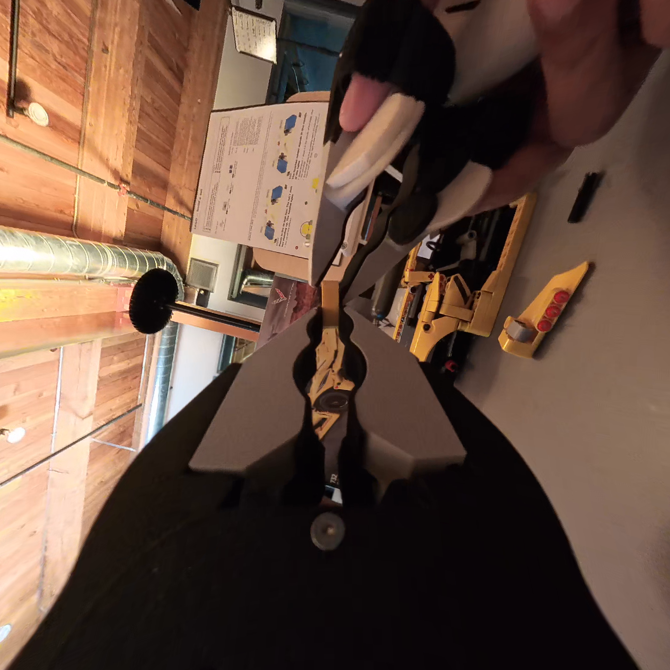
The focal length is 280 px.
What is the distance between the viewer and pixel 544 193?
7.27 inches

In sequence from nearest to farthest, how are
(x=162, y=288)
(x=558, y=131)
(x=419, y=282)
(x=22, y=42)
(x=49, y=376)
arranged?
(x=558, y=131) < (x=419, y=282) < (x=162, y=288) < (x=22, y=42) < (x=49, y=376)

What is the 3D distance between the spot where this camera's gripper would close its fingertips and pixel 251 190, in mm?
574

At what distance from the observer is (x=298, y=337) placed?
0.352 ft

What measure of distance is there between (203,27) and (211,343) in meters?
3.952

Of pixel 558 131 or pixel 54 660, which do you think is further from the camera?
pixel 558 131

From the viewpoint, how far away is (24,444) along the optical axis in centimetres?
273.6

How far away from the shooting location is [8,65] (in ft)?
6.411

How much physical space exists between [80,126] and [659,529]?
3.919 m

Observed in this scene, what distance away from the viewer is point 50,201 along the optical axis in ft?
7.965

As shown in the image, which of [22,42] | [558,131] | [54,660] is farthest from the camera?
[22,42]

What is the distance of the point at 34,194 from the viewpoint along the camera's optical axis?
7.540 feet

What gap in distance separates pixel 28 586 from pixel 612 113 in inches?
219.98

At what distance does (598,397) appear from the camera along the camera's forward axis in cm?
11.4

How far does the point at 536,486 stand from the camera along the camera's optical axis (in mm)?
60

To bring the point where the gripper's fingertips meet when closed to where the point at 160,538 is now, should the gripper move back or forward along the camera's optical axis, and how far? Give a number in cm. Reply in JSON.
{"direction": "back", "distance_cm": 10.1}

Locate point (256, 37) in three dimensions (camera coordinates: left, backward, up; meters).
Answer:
(0.575, -2.052, 2.172)

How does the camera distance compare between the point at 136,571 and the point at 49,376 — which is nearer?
the point at 136,571

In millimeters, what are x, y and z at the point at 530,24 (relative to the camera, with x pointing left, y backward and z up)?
(-59, -85, 93)

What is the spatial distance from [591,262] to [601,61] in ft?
0.273

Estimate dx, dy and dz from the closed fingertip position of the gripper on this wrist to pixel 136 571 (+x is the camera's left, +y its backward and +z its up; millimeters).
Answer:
(32, 108, -52)

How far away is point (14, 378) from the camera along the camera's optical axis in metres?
2.486

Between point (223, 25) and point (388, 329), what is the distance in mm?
4962

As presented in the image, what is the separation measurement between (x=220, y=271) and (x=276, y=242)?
3.805 metres

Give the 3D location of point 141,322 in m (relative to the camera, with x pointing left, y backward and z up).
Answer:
(1.126, -1.639, 0.070)

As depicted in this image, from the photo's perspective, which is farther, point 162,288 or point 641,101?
point 162,288

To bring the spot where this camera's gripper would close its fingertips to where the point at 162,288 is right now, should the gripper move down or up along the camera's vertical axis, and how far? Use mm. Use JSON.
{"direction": "up", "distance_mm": 272}
